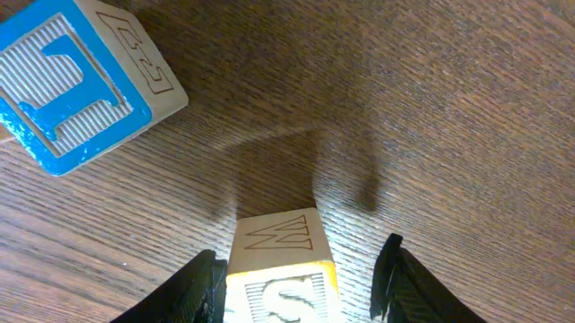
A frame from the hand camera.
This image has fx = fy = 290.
**What is the distance between the camera and the blue block at pixel (x=77, y=85)?
A. 0.040 metres
B. 0.065 metres
C. 0.025 metres**
B

**Pixel (x=148, y=30) is how far from the camera?
A. 0.091 metres
B. 0.158 metres**
A

**Say which is more distant from the camera: pixel (x=355, y=237) or pixel (x=63, y=64).
A. pixel (x=355, y=237)
B. pixel (x=63, y=64)**
A

**How much further away from here is pixel (x=542, y=205) than pixel (x=207, y=44) (m)?**
0.027 metres

**distance from camera to pixel (x=206, y=214)?
A. 0.205 metres
B. 0.112 metres**
B

**For the log: distance between the blue block at pixel (x=77, y=85) and pixel (x=63, y=64) (m)?**
0.005 metres

